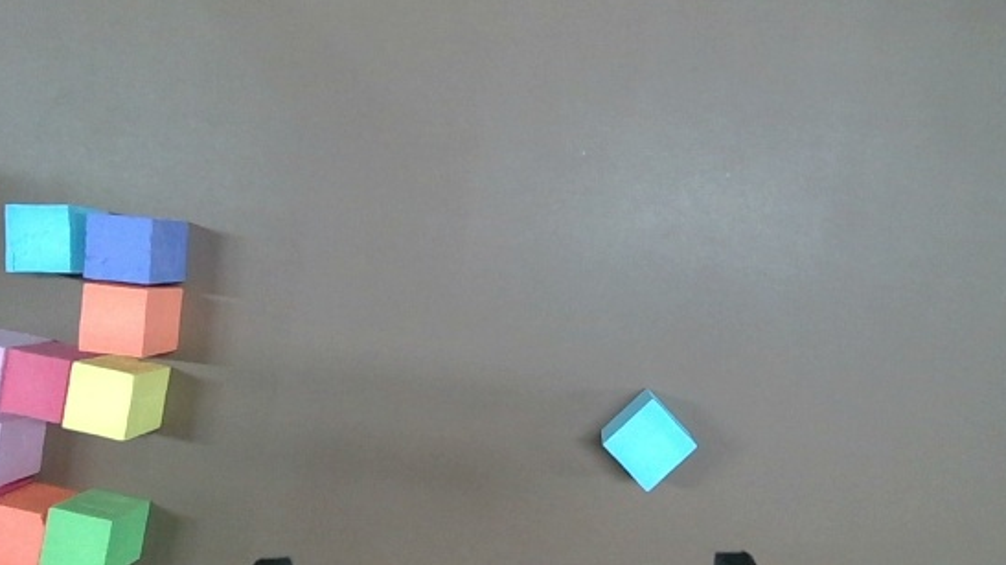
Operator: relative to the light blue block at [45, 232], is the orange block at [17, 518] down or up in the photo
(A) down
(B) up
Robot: A
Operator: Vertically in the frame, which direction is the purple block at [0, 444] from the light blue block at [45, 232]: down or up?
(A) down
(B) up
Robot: A
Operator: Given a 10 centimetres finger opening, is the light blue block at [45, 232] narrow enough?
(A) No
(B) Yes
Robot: B
